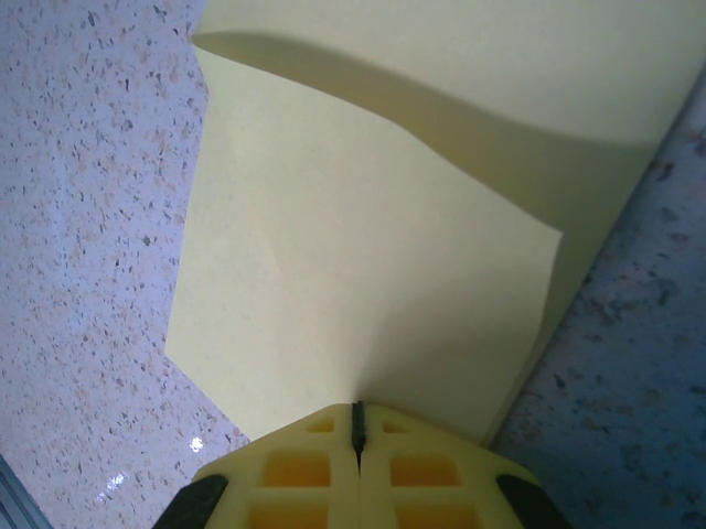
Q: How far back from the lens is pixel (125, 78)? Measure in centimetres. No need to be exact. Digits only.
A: 13
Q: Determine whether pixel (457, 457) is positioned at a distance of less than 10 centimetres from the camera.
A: yes
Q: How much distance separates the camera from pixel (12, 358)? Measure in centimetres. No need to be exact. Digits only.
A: 24
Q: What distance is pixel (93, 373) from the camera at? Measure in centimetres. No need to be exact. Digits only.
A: 18
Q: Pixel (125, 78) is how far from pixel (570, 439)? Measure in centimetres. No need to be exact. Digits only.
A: 15
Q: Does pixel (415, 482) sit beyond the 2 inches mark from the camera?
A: yes
